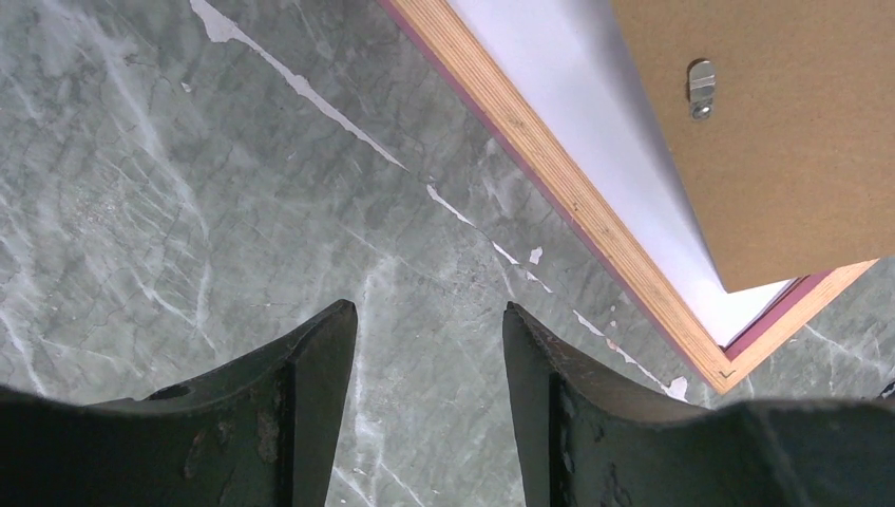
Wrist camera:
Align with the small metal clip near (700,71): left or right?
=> Right.
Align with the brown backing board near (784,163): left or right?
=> Right.
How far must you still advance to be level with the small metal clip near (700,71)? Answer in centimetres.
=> 6.9 centimetres.
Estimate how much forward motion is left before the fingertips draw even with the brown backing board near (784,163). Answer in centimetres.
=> 5.9 centimetres.
